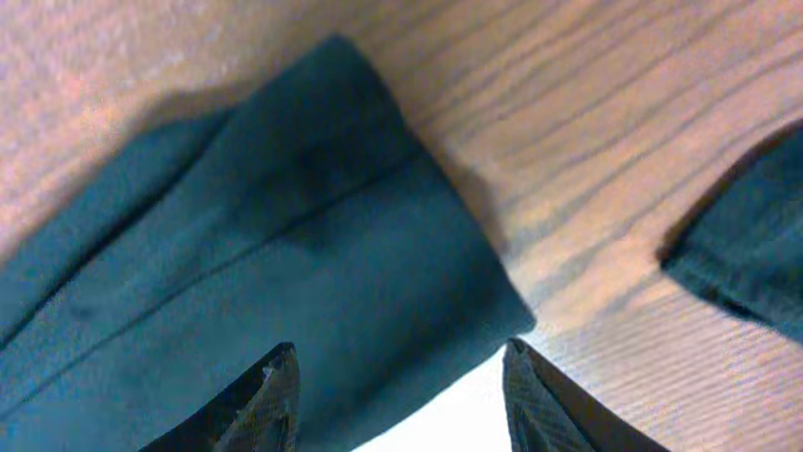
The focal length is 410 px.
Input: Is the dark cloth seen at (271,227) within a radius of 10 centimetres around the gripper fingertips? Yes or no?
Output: Yes.
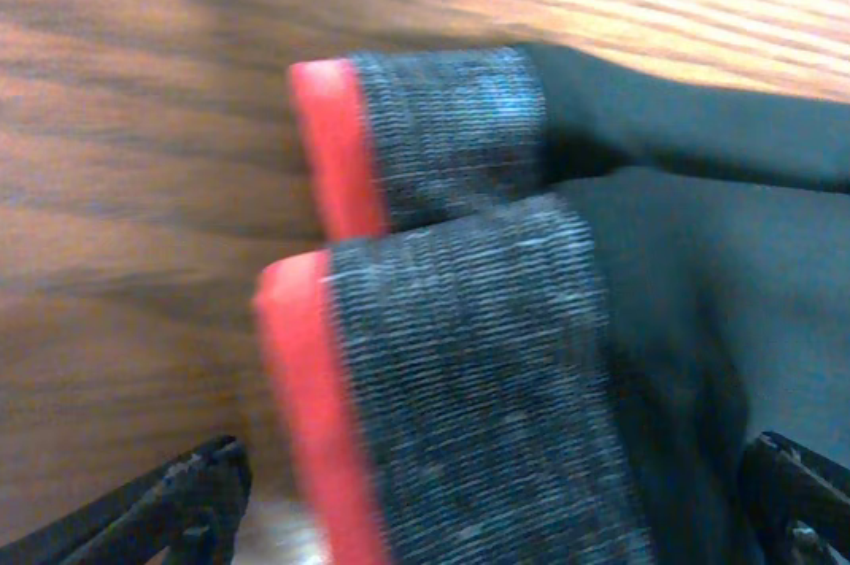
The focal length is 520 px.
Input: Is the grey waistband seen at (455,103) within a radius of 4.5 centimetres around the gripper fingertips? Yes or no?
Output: No.
